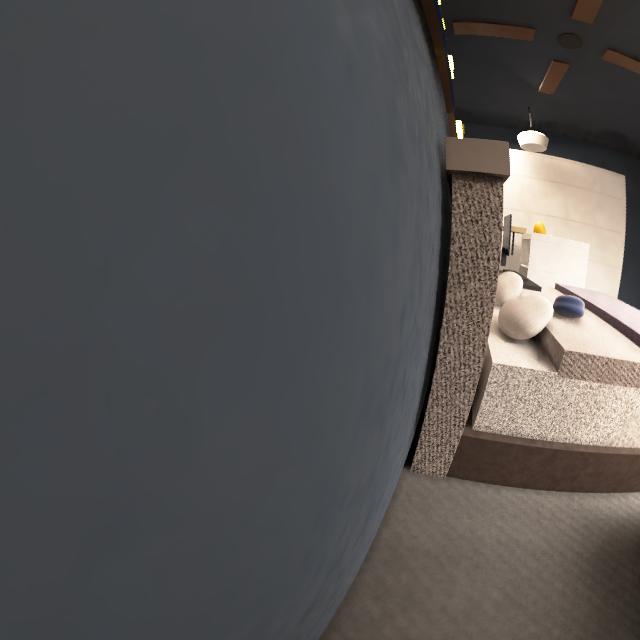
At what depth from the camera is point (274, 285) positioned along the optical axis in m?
0.09

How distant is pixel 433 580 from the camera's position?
62.2 centimetres

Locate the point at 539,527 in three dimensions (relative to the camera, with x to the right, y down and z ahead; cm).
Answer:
(95.2, 90.0, 69.7)

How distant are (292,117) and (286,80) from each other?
0.051ft

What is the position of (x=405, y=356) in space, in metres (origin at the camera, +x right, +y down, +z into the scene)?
(0.134, 0.057, 0.420)

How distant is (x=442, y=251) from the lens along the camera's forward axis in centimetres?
116.1

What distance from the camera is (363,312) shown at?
187 millimetres

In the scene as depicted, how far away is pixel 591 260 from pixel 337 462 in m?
4.54

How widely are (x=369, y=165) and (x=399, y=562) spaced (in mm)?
1169

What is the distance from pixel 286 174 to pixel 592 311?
224.3 centimetres

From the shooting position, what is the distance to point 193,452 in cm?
6.8

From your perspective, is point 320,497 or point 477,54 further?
point 477,54

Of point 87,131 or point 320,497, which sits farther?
point 320,497

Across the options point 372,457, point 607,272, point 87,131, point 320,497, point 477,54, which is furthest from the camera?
point 607,272

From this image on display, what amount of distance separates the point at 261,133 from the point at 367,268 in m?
0.12

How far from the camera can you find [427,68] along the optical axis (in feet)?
1.61

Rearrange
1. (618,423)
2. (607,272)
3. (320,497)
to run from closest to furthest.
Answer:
1. (320,497)
2. (618,423)
3. (607,272)

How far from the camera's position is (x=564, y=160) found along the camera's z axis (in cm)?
231.5

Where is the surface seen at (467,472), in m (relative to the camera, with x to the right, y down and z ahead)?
(0.698, 0.721, 1.055)

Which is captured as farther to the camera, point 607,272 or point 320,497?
point 607,272

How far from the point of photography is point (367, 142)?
15.3 centimetres

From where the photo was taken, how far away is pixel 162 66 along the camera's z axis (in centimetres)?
3.7

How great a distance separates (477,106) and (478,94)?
377 millimetres
